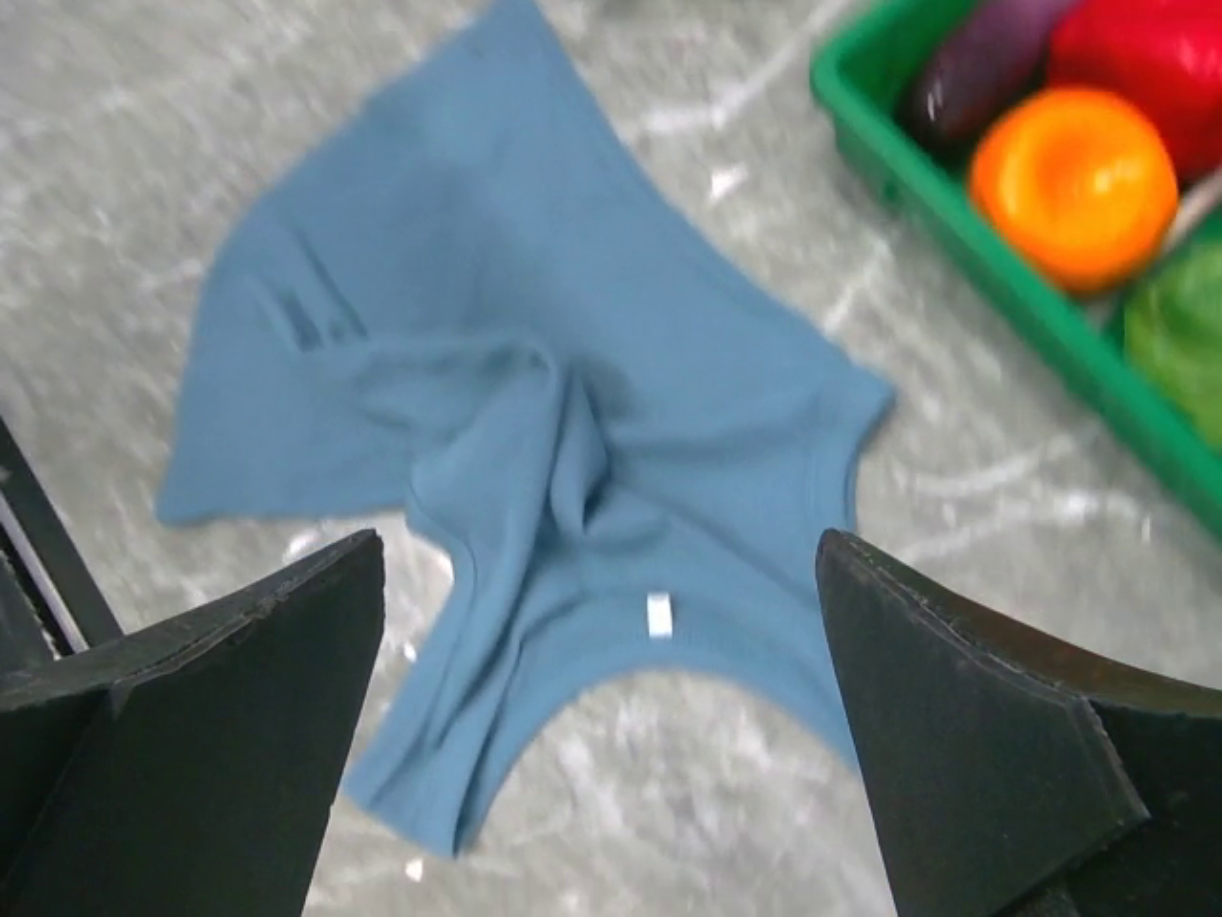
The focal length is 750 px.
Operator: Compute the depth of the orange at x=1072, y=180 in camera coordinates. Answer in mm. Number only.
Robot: 311
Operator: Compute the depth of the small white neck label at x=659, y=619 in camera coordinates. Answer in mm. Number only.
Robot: 362
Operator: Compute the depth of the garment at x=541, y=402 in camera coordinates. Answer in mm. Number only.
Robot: 342
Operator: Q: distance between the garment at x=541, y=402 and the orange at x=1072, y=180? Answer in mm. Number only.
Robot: 245
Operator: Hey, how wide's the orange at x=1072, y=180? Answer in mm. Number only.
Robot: 84
